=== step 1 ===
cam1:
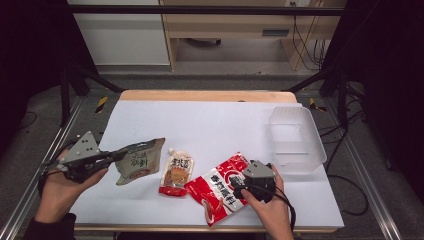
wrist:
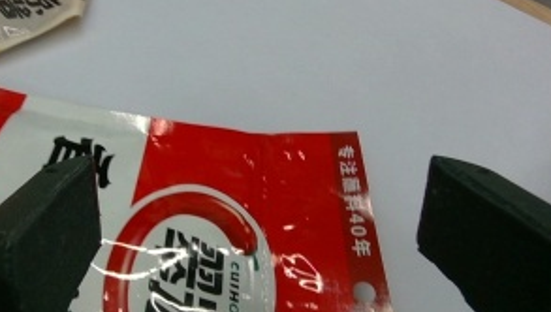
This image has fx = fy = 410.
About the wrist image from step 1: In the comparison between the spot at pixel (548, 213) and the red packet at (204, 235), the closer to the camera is the spot at pixel (548, 213).
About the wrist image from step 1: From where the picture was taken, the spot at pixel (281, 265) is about 0.16 m away.
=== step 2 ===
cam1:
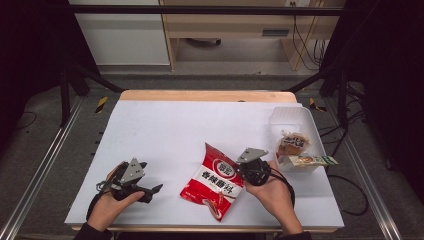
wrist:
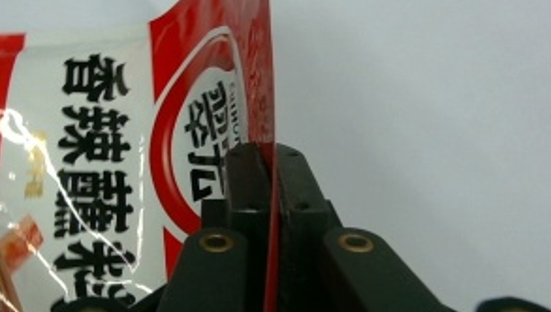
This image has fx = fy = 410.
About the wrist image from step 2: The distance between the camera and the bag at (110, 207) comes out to 0.15 m.
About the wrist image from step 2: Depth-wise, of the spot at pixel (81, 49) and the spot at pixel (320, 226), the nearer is the spot at pixel (320, 226).
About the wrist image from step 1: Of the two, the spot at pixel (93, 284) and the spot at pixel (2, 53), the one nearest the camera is the spot at pixel (93, 284).
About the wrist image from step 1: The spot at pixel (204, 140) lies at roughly 0.19 m from the camera.
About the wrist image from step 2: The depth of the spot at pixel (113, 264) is 0.15 m.
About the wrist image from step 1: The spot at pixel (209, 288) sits 0.15 m from the camera.
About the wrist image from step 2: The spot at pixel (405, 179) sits 0.20 m from the camera.
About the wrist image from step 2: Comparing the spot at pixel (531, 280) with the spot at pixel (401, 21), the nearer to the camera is the spot at pixel (531, 280).
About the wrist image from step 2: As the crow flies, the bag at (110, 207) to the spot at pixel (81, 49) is 0.08 m.
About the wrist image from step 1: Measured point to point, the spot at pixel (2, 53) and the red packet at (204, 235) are 0.14 m apart.
